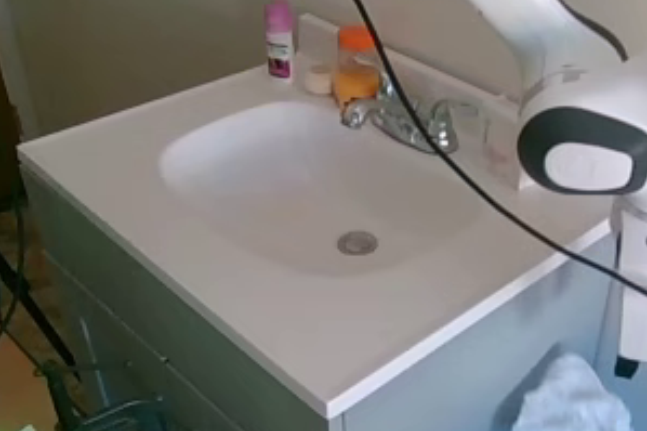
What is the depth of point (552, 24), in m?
0.730
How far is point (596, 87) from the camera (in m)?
0.659
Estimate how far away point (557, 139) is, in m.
0.654
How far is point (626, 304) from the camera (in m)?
0.711
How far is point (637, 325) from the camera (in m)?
0.717
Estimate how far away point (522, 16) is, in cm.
71.8
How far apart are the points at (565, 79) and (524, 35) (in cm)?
7.6
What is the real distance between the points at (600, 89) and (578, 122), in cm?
3.3
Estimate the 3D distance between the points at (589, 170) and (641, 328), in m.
0.149
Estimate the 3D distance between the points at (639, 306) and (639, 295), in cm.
0.9
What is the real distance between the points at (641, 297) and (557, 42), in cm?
23.1
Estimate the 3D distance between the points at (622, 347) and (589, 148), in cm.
18.8
